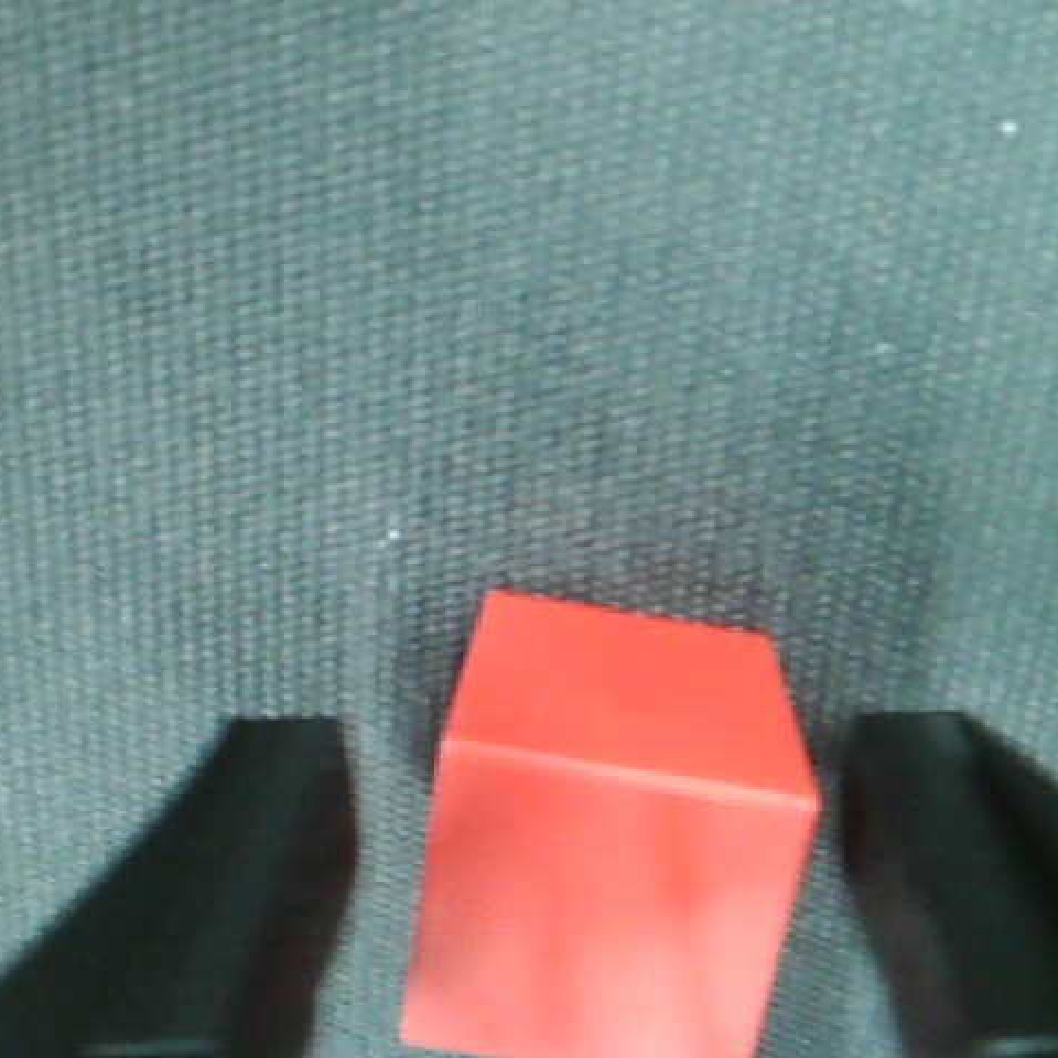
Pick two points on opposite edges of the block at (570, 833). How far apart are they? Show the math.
Actual size ≈ 3.2 cm
Endpoints: (430, 814), (806, 866)
Size in pixels = √((806 − 430)² + (866 − 814)²) = 380 px
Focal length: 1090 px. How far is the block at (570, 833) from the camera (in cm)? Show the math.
Distance from the camera = focal length × actual size ÷ size in pixels = 1090 × 3.2 ÷ 380 = 9.2 cm
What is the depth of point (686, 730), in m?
0.096
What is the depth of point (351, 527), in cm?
10.8
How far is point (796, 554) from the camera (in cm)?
10.9
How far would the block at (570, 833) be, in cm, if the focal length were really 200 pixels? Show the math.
Distance from the camera = focal length × actual size ÷ size in pixels = 200 × 3.2 ÷ 380 = 1.7 cm
